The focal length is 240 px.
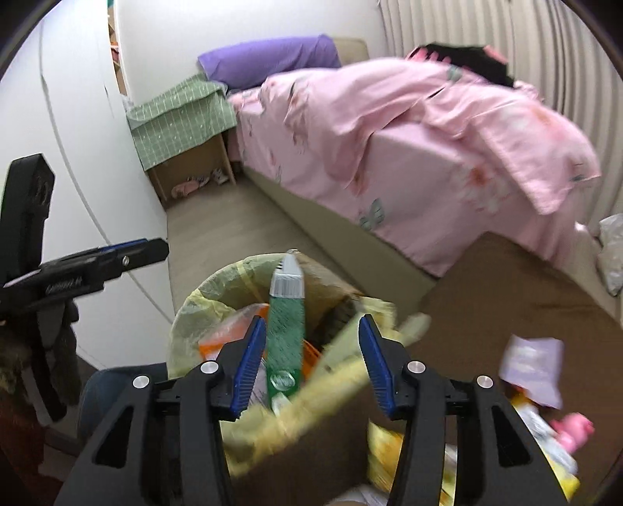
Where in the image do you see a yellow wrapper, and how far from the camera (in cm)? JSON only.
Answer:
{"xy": [389, 455], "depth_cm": 10.9}

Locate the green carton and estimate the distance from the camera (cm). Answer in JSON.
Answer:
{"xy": [286, 335], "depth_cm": 21.6}

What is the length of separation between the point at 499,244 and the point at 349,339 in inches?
8.59

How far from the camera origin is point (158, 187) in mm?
1576

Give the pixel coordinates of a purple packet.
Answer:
[534,366]

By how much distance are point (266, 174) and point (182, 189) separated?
0.939m

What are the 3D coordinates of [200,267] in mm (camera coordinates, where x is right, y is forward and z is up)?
(-530, 1062, -26)

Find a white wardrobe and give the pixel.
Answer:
[78,136]

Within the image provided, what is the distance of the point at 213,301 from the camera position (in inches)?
10.96

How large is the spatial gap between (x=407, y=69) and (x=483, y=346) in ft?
1.834

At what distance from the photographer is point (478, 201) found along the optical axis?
0.980 feet

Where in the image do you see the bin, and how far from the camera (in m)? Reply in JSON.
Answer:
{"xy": [203, 308], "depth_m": 0.266}

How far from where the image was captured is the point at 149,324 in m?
0.605

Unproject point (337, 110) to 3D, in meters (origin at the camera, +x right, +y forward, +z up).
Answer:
(0.053, 0.432, 0.317)

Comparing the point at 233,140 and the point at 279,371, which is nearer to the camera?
the point at 279,371

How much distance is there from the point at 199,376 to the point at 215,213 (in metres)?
1.479

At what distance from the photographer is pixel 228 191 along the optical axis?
1.570 metres

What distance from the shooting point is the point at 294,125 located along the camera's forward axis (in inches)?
20.10

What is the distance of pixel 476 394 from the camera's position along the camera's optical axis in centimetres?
5.6

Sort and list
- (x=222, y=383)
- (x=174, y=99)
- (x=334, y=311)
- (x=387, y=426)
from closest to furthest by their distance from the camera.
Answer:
(x=222, y=383) → (x=387, y=426) → (x=334, y=311) → (x=174, y=99)

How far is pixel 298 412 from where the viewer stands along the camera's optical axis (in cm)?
15.8

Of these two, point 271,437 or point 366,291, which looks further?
point 366,291
